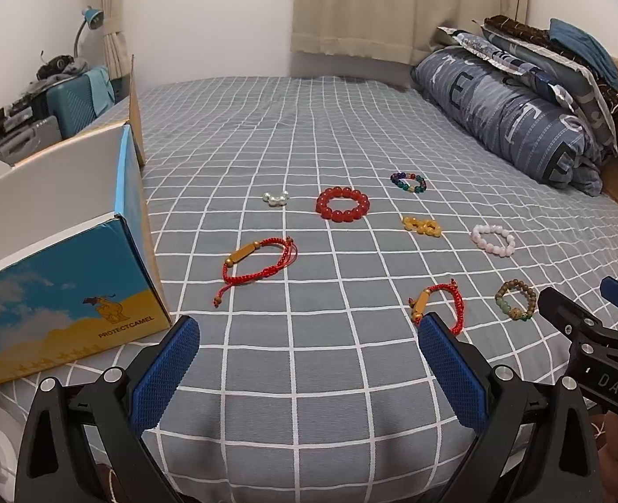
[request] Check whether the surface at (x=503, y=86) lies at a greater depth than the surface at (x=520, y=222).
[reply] Yep.
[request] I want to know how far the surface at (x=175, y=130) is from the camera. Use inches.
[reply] Approx. 25.4 inches.
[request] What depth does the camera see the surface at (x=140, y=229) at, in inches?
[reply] Approx. 7.7 inches.
